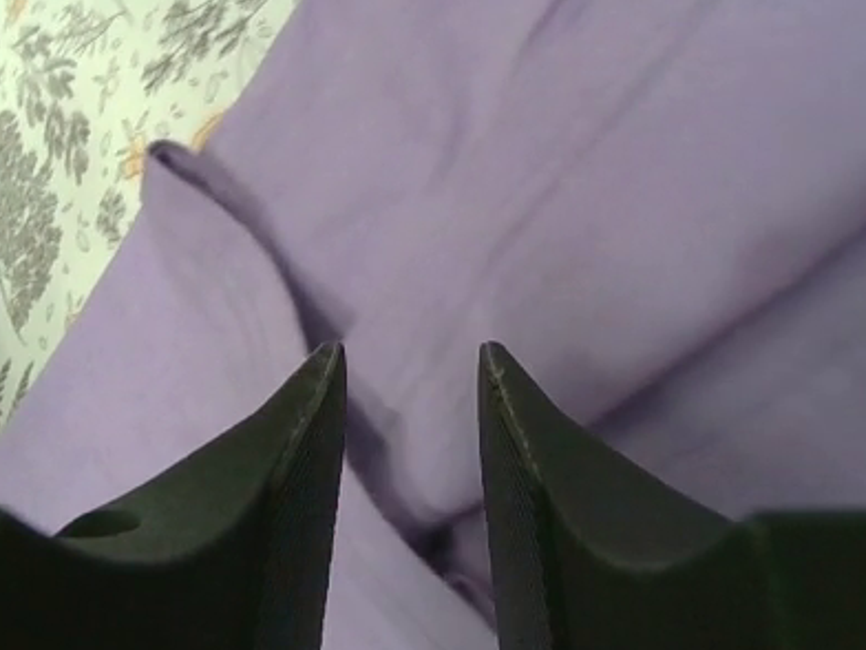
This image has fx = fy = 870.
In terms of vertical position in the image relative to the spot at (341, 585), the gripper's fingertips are further up.
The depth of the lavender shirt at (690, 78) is 191 millimeters.
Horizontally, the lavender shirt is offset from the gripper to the right.
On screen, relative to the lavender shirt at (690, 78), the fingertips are lower.
